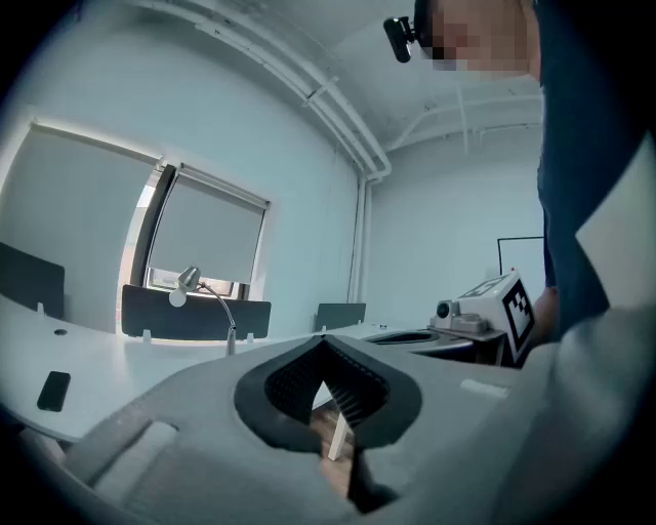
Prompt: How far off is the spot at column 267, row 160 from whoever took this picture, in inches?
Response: Depth: 40.7 inches.

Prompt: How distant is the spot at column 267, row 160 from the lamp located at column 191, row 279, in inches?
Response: Straight line: 42.6 inches.

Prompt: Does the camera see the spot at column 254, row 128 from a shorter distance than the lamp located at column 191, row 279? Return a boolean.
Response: False

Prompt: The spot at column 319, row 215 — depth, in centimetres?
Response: About 144.1 centimetres.

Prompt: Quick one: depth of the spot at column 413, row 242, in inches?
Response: 65.2 inches or so.

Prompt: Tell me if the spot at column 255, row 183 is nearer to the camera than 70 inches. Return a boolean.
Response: True

